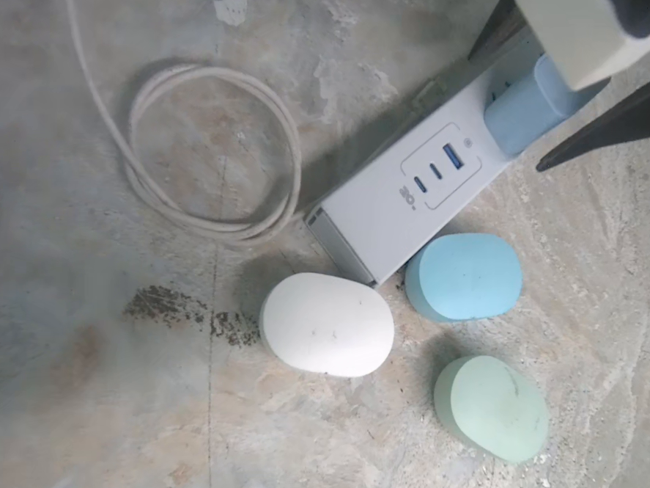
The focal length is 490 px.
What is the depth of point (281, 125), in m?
0.241
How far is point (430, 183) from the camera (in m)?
0.233
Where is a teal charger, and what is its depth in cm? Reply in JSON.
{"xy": [462, 274], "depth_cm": 24.0}
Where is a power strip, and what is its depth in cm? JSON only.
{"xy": [384, 212], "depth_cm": 22.2}
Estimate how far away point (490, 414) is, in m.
0.238
